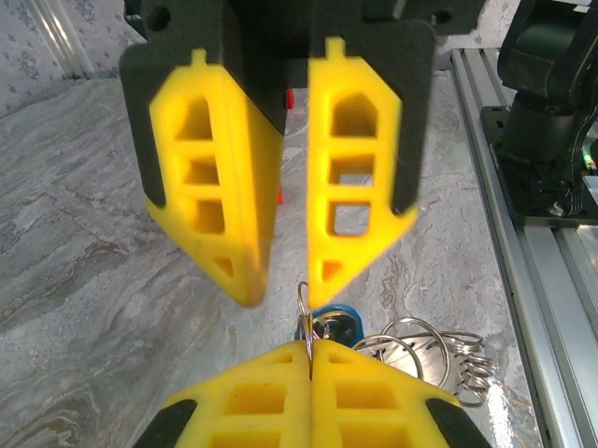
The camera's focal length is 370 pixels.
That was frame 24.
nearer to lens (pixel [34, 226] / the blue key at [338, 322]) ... the blue key at [338, 322]
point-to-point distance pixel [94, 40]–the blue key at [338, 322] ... 0.767 m
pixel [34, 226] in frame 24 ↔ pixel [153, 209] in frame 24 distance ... 0.376 m
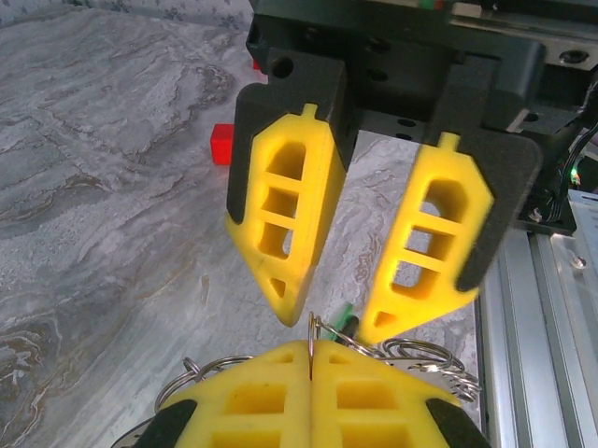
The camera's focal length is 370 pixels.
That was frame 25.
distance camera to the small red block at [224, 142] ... 0.345 m
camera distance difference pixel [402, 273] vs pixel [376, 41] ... 0.199 m
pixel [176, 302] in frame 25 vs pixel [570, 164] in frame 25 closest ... pixel [176, 302] in frame 25
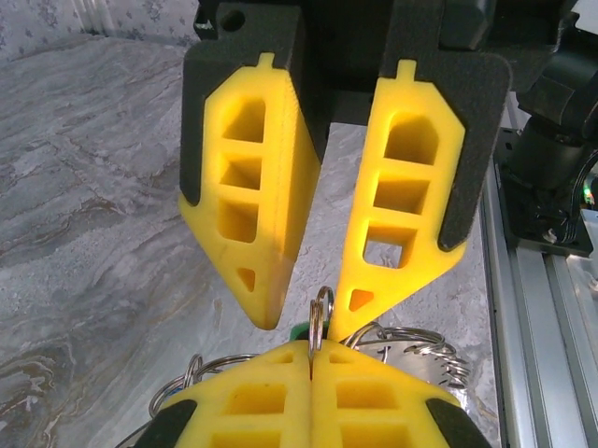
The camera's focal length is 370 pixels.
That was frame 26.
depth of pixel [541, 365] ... 0.249 m
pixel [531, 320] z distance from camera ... 0.273 m
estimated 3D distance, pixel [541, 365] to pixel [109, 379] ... 0.288 m
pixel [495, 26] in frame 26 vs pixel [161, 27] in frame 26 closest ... pixel [495, 26] in frame 26
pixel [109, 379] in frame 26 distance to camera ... 0.233 m
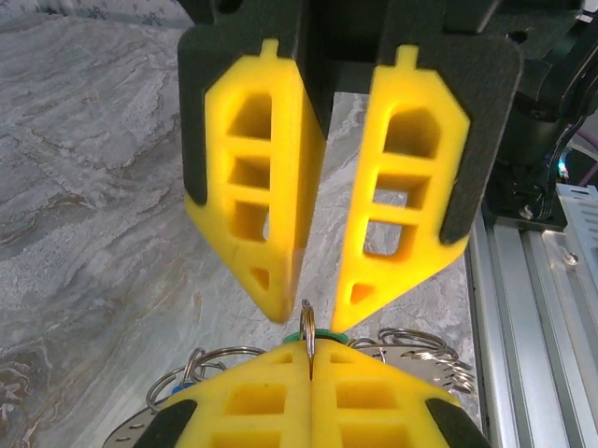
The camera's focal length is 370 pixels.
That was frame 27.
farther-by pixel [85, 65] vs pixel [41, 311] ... 0.245 m
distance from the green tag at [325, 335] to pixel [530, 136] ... 0.330 m
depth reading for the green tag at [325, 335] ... 0.096 m
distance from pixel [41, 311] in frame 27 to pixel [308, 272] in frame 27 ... 0.194 m
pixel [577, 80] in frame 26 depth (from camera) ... 0.277 m
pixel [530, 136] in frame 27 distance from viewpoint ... 0.333 m
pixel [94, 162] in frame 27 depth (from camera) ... 0.367 m
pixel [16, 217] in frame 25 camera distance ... 0.307 m
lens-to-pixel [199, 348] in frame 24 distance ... 0.264 m
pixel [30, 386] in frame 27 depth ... 0.224 m
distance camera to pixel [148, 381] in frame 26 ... 0.233 m
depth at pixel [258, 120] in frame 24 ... 0.101 m
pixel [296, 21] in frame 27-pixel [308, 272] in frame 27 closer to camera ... pixel [296, 21] in frame 27
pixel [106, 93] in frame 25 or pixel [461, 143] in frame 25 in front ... pixel [461, 143] in frame 25
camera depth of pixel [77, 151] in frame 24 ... 0.484 m
